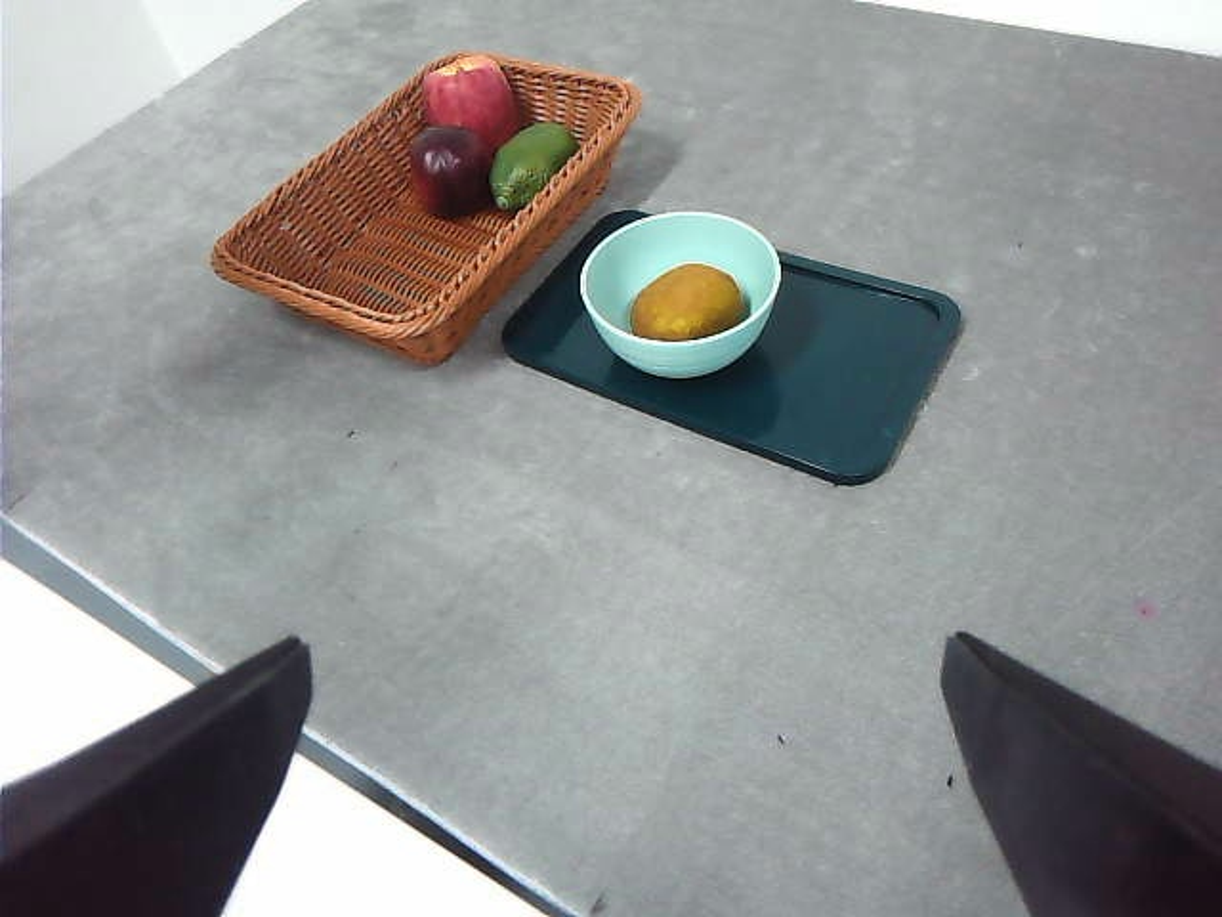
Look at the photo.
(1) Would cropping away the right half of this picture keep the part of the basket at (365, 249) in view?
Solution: yes
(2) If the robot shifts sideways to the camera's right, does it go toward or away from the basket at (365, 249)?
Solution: away from
